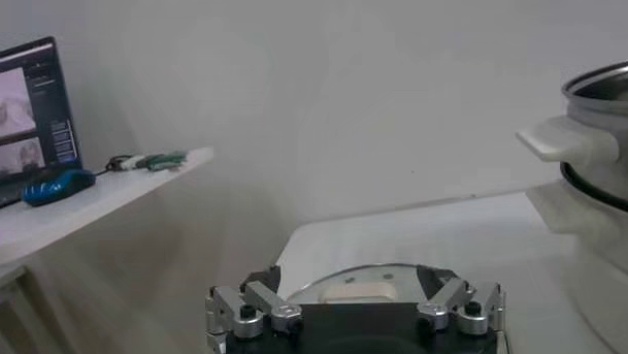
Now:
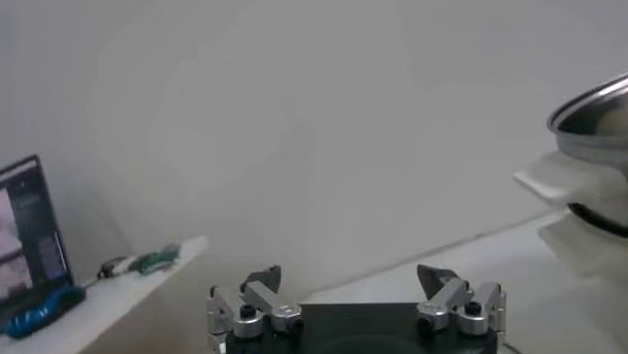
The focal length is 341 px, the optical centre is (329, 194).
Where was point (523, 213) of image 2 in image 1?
[521, 182]
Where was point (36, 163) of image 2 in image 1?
[52, 46]
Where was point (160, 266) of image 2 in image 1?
[167, 166]
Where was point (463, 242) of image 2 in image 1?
[457, 199]
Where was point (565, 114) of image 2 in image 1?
[585, 82]
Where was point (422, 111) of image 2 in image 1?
[446, 62]
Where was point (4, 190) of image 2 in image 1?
[20, 69]
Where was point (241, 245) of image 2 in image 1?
[245, 165]
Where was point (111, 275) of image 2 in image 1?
[119, 168]
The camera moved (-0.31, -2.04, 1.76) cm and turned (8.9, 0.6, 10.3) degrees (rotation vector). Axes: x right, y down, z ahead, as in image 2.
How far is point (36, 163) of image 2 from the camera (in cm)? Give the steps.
Match in image 1: (52, 46)
Lens distortion: small
Without the rotation = (52, 46) rotated by (-8.9, -0.6, -10.3) degrees = (41, 153)
Parallax in y = 153 - 163 = -10 px
Pixels from centre = 153 - 194 = -41 px
Depth = (focal length × move down - pixels from centre × move ahead) / parallax = (341 × (-2.04) - (-41) × 1.76) / (-10) = (-695.64 - (-72.16)) / (-10) = -623.48 / (-10) = 62.3 cm
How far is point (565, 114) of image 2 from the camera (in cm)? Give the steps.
Match in image 1: (585, 82)
Lens distortion: small
Without the rotation = (585, 82) rotated by (-8.9, -0.6, -10.3) degrees = (550, 98)
Parallax in y = 98 - 114 = -16 px
Pixels from centre = 98 - 194 = -96 px
Depth = (focal length × move down - pixels from centre × move ahead) / parallax = (341 × (-2.04) - (-96) × 1.76) / (-16) = (-695.64 - (-168.96)) / (-16) = -526.68 / (-16) = 32.9 cm
